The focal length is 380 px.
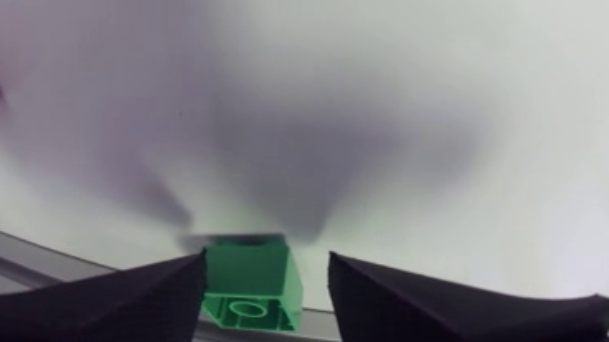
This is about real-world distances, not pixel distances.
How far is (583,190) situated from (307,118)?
96 mm

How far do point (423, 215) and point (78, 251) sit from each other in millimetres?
154

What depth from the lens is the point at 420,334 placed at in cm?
6.6

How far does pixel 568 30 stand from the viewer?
65mm

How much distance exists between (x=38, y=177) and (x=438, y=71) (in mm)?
138

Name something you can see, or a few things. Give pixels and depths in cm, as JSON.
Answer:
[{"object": "green brick", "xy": [248, 289], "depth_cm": 12.8}]

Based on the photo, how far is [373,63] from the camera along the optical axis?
3.07 inches

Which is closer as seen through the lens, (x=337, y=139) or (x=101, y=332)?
(x=101, y=332)

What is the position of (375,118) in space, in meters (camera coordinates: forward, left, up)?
(0.089, -0.017, 0.013)

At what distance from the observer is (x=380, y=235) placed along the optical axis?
0.123 meters

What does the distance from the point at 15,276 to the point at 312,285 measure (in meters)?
0.151

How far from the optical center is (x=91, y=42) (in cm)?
7.6

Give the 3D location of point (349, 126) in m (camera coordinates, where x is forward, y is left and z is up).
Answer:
(0.091, -0.011, 0.011)

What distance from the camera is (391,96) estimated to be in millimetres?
84

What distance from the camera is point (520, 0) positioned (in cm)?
6.3

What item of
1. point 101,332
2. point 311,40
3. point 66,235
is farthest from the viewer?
point 66,235

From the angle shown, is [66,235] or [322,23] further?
[66,235]

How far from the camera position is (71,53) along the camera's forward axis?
78 millimetres
